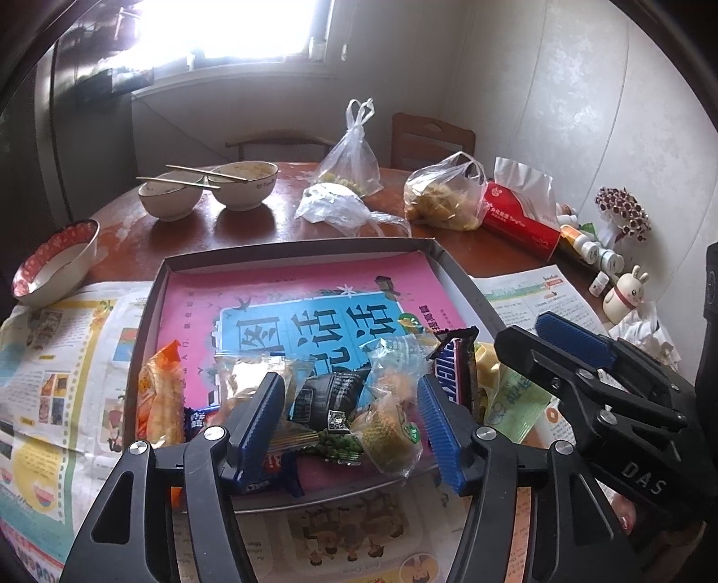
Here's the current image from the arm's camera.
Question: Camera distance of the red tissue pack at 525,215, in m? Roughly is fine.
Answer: 0.42

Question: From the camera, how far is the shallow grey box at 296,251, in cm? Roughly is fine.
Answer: 28

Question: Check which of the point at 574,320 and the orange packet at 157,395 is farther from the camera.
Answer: point at 574,320

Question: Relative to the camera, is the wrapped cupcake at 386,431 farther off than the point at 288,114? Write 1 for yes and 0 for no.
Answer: 0

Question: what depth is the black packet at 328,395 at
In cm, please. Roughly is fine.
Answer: 16

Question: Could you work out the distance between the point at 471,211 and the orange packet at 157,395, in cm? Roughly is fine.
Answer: 48

